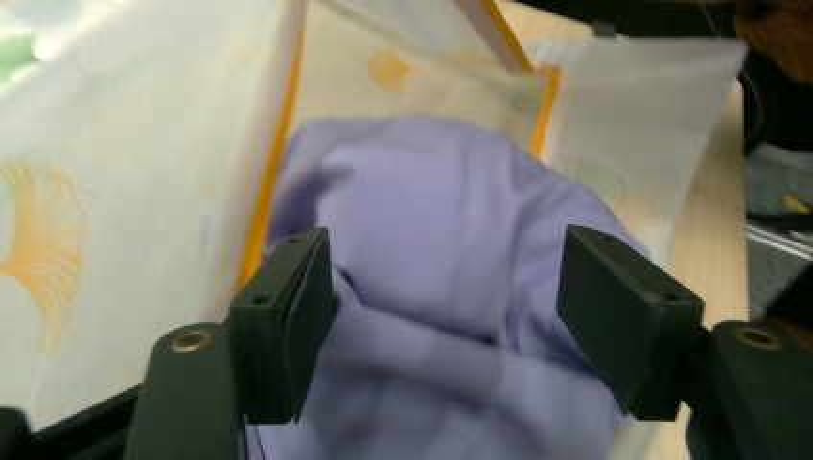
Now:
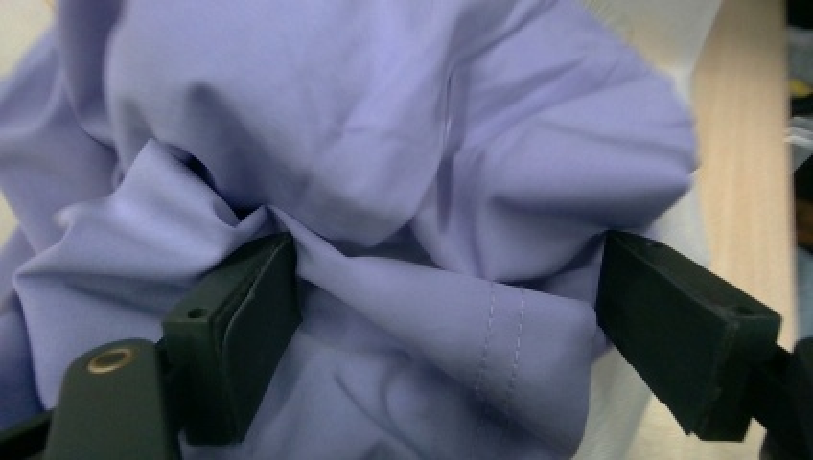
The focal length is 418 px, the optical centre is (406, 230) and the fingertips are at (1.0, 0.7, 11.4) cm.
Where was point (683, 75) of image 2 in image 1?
[666, 232]
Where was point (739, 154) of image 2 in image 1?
[708, 291]
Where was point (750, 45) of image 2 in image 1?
[718, 207]
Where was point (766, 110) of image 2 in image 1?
[729, 255]
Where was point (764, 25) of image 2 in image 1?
[728, 192]
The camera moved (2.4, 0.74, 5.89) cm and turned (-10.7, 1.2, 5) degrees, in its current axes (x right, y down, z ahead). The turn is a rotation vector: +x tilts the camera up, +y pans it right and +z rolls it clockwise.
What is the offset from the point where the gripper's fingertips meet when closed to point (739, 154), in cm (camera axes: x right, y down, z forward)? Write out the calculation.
Match in image 1: (708, 291)
Lens distortion: small
Without the rotation = (708, 291) rotated by (10.7, -1.2, -5) degrees = (694, 187)
Parallax in x = 694 − 739 = -45 px
Pixels from centre = 694 − 406 = 288 px
Depth = (focal length × move right − pixels from centre × move ahead) / parallax = (418 × 2.4 − 288 × 5.89) / (-45) = (1003.2 − 1696.32) / (-45) = -693.12 / (-45) = 15.4 cm
Right of the camera ≈ 12.4 cm
Down from the camera ≈ -2.9 cm
Offset = (right, down, depth) − fingertips = (12.4, -2.9, 15.4) − (1.0, 0.7, 11.4) = (11.4, -3.6, 4.0) cm
Between the fingers? no
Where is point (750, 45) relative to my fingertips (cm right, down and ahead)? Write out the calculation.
Match in image 1: (718, 207)
Lens distortion: small
Without the rotation = (718, 207) rotated by (10.7, -1.2, -5) degrees = (708, 100)
Parallax in y = 100 − 45 = 55 px
Pixels from centre = 100 − 230 = -130 px
Depth = (focal length × move down − pixels from centre × move ahead) / parallax = (418 × 0.74 − (-130) × 5.89) / 55 = (309.32 − (-765.7)) / 55 = 1075.02 / 55 = 19.5 cm
Right of the camera ≈ 16.2 cm
Down from the camera ≈ -8.8 cm
Offset = (right, down, depth) − fingertips = (16.2, -8.8, 19.5) − (1.0, 0.7, 11.4) = (15.2, -9.5, 8.1) cm
Between the fingers? no
